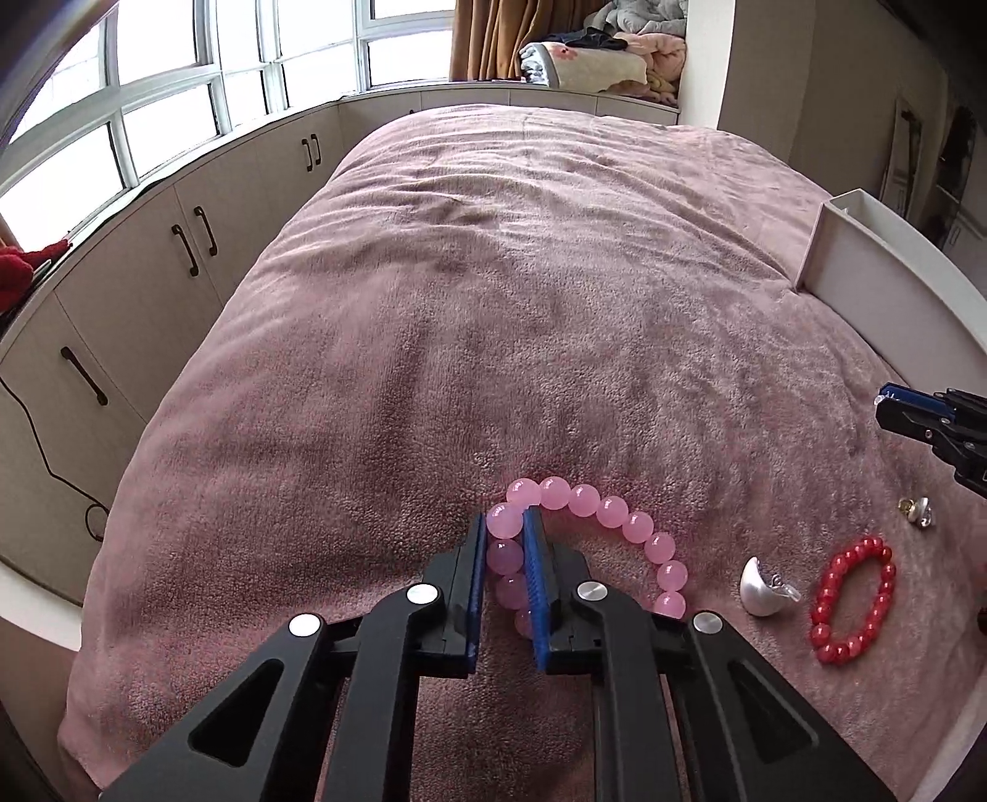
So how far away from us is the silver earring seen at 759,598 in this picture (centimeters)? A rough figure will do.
11
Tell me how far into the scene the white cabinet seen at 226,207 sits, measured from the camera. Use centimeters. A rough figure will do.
61
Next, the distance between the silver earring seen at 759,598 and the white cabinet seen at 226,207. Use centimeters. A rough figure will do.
106
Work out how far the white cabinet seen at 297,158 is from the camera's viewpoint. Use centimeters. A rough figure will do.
86
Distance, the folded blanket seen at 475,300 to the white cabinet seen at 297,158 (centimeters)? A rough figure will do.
122
